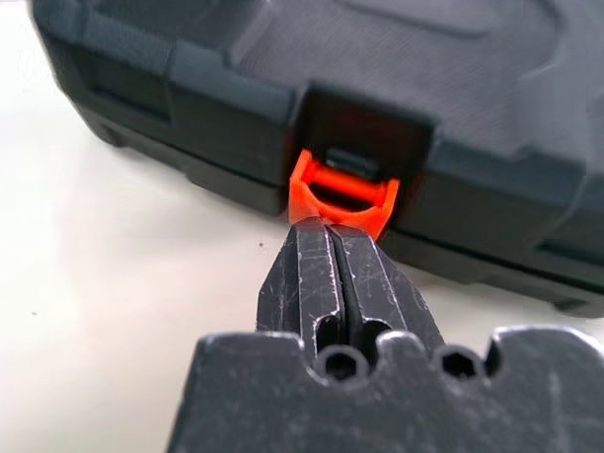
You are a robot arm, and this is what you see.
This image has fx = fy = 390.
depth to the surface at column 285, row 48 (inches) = 4
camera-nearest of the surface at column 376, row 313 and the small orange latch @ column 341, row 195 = surface at column 376, row 313
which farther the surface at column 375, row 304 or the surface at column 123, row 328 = surface at column 123, row 328
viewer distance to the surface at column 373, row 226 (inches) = 4
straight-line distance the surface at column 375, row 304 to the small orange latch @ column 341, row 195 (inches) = 2
